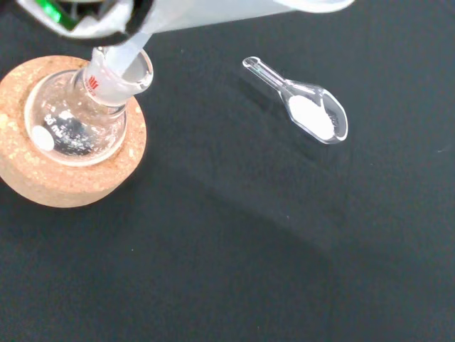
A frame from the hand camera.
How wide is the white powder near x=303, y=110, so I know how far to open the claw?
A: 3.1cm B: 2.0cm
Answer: B
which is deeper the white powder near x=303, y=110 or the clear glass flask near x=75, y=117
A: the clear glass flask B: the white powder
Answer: B
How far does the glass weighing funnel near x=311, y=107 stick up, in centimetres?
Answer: 2.0cm
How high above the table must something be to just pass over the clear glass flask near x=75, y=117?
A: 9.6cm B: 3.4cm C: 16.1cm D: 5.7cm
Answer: A
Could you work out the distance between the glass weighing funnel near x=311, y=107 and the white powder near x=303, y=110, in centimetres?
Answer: 0.8cm
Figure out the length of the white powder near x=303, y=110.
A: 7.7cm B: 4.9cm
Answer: B
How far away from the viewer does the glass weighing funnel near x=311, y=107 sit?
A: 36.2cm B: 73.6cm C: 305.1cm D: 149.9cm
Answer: A
